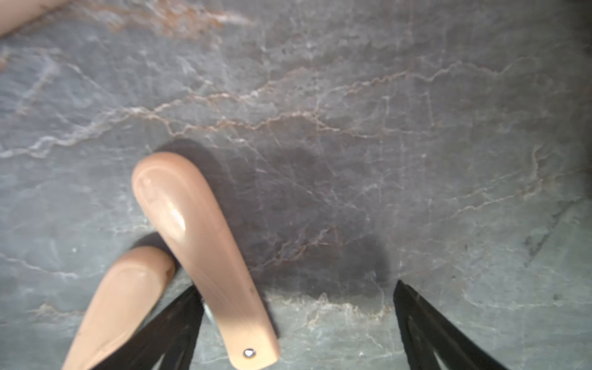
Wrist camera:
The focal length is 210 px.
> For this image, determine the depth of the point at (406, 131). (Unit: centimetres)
8.4 centimetres
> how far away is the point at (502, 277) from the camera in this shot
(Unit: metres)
0.105 metres
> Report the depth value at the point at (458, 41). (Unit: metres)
0.077 metres
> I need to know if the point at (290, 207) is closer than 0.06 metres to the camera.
no
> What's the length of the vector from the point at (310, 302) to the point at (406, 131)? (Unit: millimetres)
84 millimetres
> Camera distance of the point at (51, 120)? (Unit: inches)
2.9 inches
